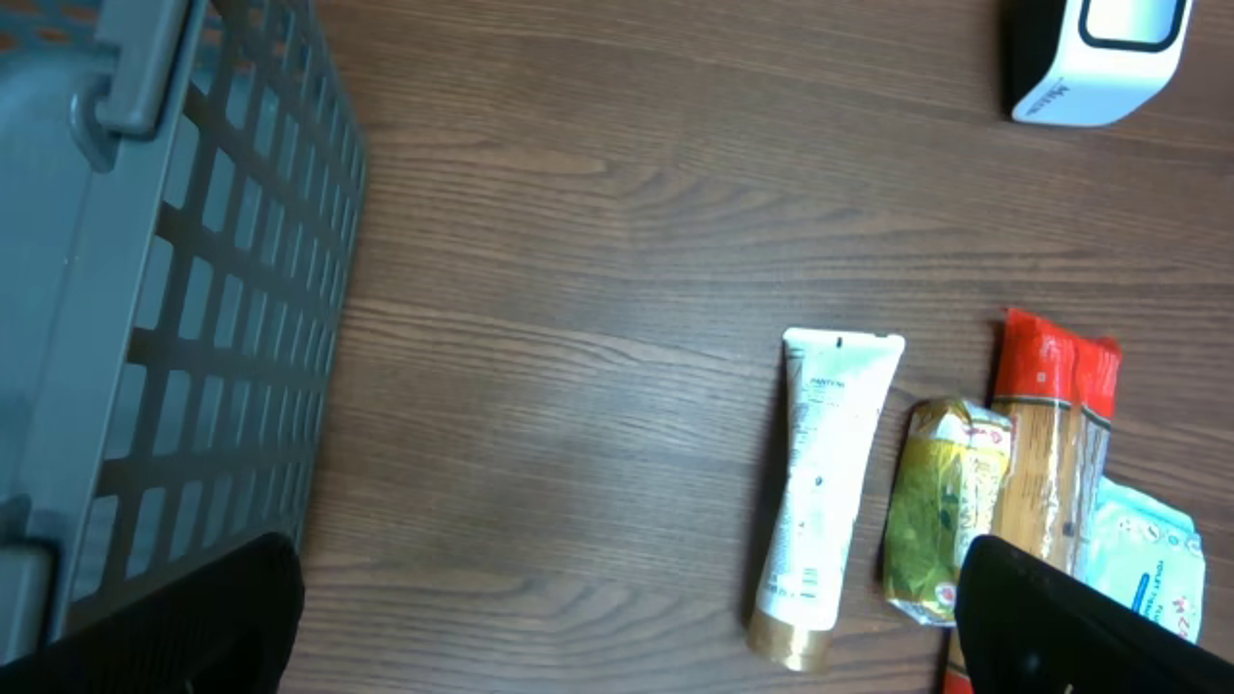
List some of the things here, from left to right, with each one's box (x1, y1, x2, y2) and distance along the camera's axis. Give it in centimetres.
1. gray plastic basket: [0, 0, 366, 663]; 17.9 cm
2. white tube: [750, 328, 904, 669]; 39.1 cm
3. yellow green food packet: [883, 399, 1012, 627]; 38.5 cm
4. red spaghetti package: [945, 308, 1122, 694]; 40.0 cm
5. white electronic device: [1008, 0, 1194, 127]; 41.6 cm
6. light blue packet: [1078, 478, 1205, 644]; 40.8 cm

